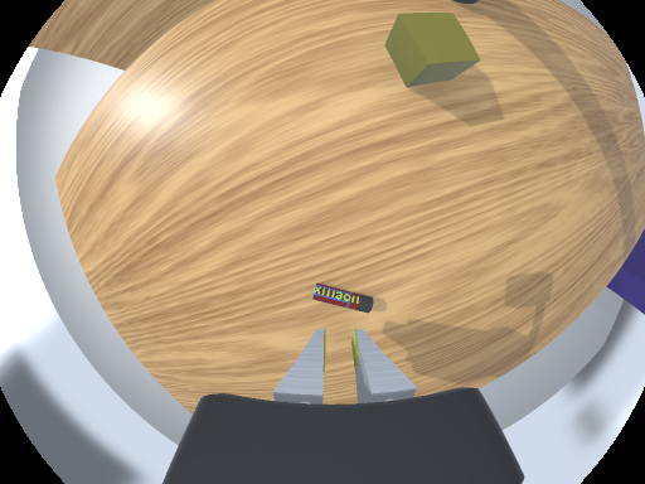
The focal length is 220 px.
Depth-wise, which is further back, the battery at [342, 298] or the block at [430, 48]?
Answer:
battery
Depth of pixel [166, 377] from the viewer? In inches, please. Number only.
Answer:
10.1
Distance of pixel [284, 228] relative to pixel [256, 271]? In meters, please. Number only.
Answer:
0.047
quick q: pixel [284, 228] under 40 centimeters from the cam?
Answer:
Yep.
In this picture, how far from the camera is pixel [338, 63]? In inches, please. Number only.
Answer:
5.0
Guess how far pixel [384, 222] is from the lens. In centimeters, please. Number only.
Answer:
16.5
